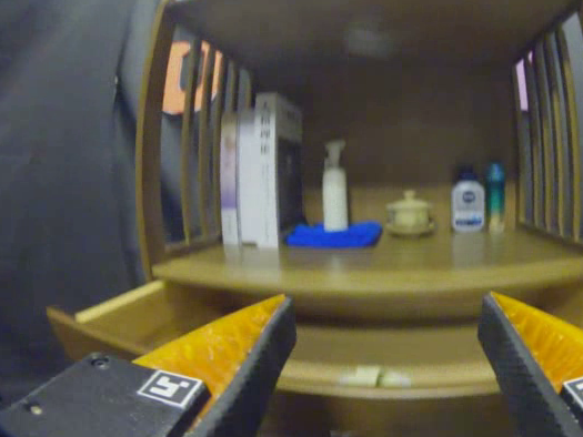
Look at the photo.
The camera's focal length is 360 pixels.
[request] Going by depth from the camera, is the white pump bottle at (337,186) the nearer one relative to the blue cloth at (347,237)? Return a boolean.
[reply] false
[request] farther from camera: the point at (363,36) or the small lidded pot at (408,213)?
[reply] small lidded pot at (408,213)
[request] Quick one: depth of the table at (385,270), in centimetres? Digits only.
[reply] 41.4
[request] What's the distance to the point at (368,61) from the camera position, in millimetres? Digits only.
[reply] 592
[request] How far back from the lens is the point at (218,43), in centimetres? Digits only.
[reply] 52.6
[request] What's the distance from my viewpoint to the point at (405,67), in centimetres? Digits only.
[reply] 60.5
